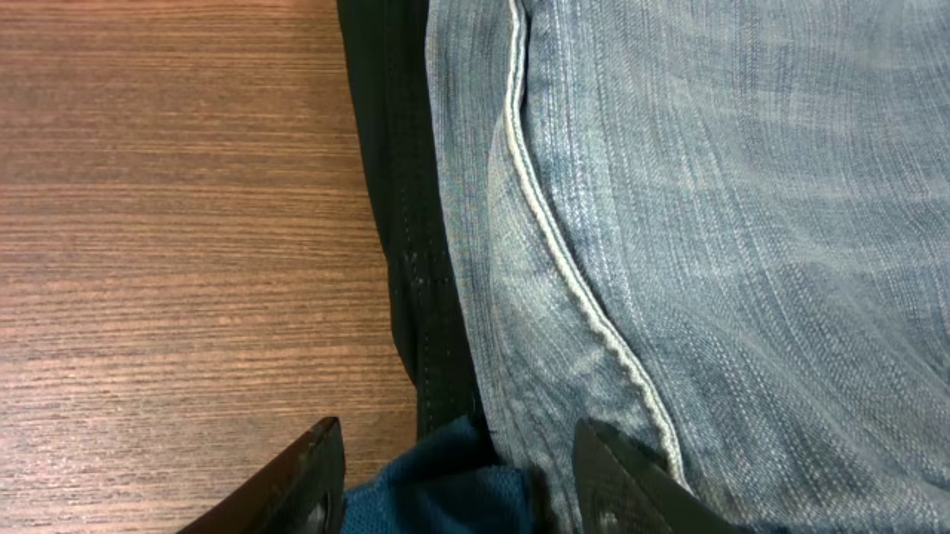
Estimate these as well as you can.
Compared with the jaws, the black fabric garment at (x=380, y=22) is off to the left.
From the viewpoint of this photo, the black fabric garment at (x=380, y=22) is 17 cm away.
